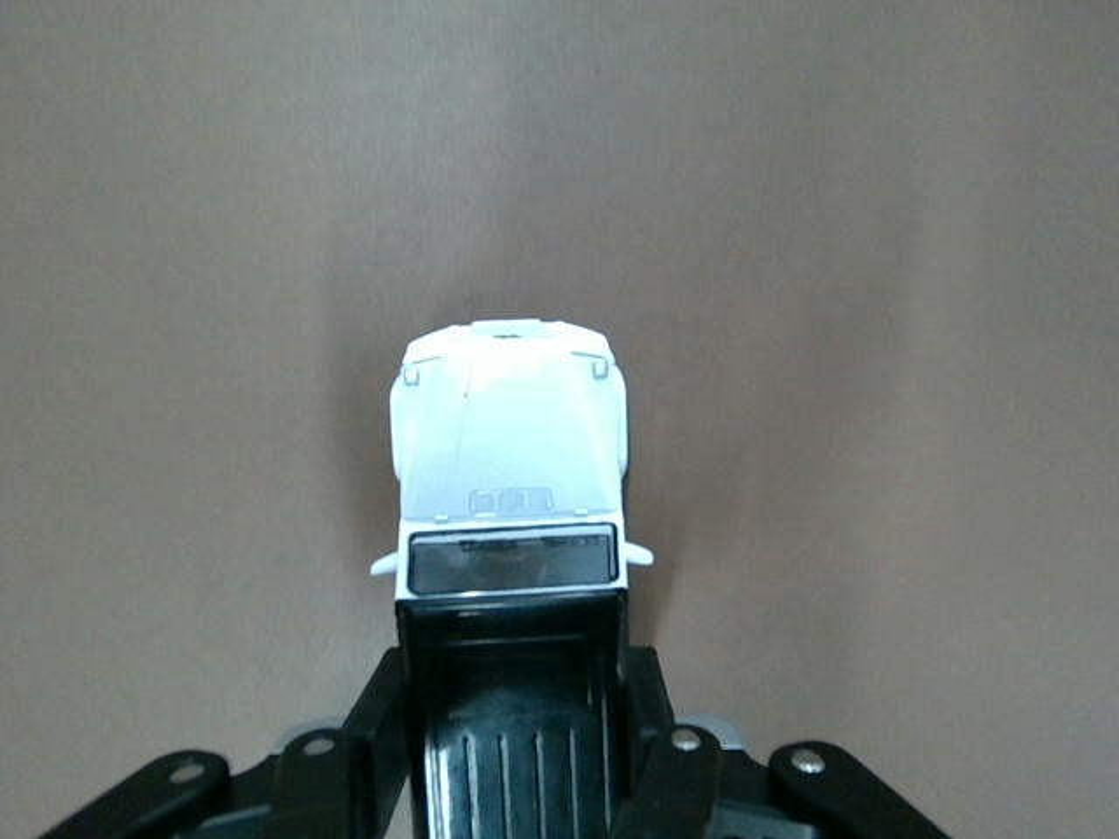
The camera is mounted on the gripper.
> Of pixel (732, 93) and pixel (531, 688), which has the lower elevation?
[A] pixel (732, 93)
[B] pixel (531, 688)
A
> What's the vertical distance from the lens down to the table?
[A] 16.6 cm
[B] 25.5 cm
A
